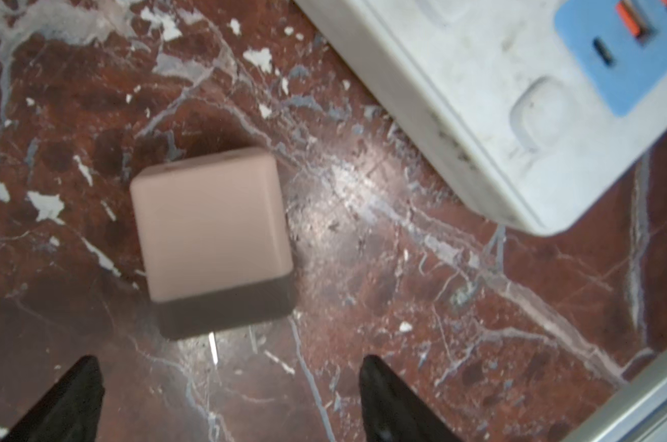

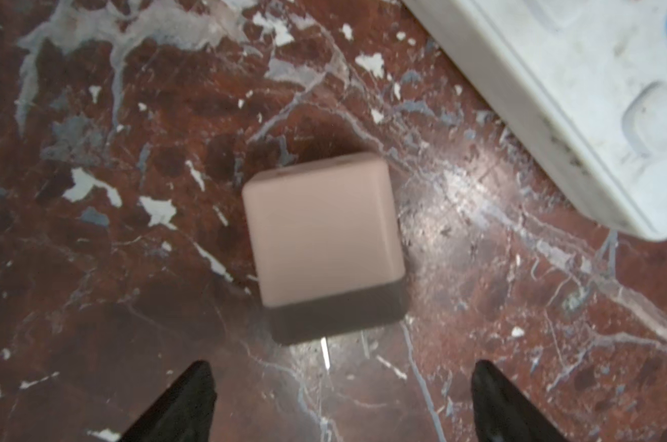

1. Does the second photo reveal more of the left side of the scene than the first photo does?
yes
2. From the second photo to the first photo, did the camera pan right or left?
right
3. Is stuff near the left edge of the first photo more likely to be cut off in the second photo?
no
